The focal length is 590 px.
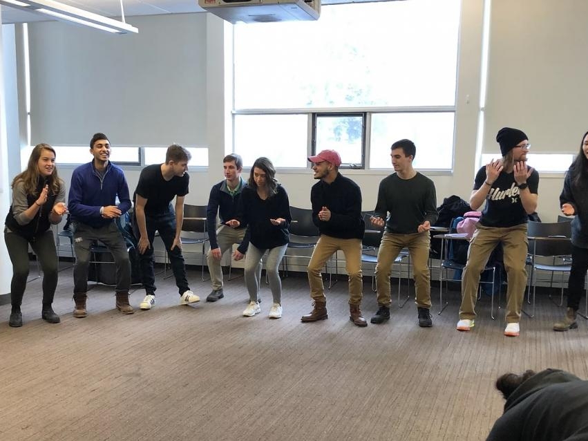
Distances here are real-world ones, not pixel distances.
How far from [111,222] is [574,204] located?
390 centimetres

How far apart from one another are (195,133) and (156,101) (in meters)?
0.67

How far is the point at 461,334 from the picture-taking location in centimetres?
489

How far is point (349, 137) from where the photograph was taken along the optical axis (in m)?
7.18

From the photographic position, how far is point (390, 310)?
5.61 metres

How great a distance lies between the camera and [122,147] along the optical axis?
7823mm

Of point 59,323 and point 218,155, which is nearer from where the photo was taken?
point 59,323

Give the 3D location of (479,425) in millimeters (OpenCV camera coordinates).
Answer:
(983, 1085, 3189)

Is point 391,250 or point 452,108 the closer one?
point 391,250

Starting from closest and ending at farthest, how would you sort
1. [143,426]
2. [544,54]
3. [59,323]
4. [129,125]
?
[143,426]
[59,323]
[544,54]
[129,125]

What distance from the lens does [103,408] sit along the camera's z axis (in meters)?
3.31

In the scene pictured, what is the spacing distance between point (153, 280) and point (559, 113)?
4563 mm

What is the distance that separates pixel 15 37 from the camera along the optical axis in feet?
25.7

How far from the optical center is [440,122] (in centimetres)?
688

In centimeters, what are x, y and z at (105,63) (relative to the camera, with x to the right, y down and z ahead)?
(-247, -206, 770)

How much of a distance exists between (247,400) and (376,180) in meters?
4.07

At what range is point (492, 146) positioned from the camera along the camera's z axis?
262 inches

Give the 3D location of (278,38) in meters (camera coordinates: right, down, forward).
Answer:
(-0.19, -2.21, 7.22)

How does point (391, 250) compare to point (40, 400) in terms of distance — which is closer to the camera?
point (40, 400)

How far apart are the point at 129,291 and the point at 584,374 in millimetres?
4241

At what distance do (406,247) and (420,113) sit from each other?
230 centimetres

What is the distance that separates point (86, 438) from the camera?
2.94 meters

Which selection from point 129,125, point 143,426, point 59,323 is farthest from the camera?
point 129,125
